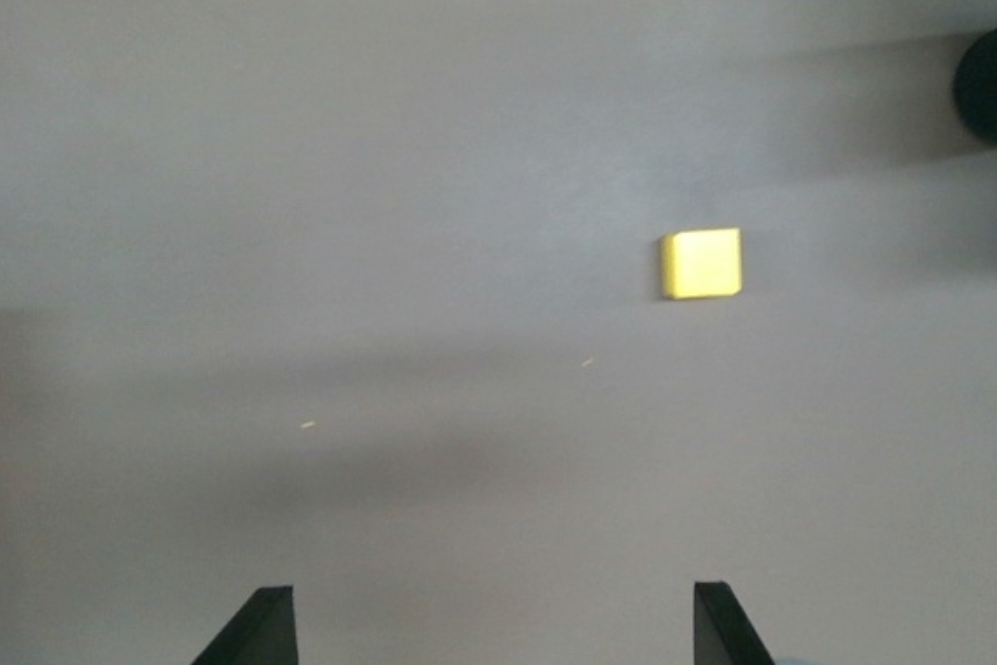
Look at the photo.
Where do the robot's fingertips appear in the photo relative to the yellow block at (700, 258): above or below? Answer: below
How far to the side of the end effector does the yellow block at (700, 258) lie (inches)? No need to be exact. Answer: right: 5 inches
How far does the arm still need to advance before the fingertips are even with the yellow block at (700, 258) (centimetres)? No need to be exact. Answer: 37 centimetres
